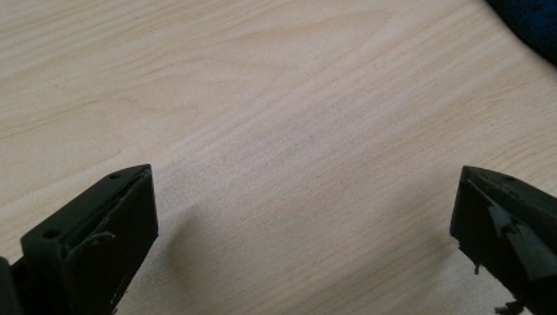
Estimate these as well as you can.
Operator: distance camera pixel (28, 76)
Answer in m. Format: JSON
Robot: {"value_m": 0.134}
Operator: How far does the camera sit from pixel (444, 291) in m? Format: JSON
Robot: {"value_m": 0.097}
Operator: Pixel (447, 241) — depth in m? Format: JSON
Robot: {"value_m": 0.103}
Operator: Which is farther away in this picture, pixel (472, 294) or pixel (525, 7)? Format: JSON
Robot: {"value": "pixel (525, 7)"}
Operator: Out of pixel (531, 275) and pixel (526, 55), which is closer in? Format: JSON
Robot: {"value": "pixel (531, 275)"}
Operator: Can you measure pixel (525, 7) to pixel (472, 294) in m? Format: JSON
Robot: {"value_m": 0.121}
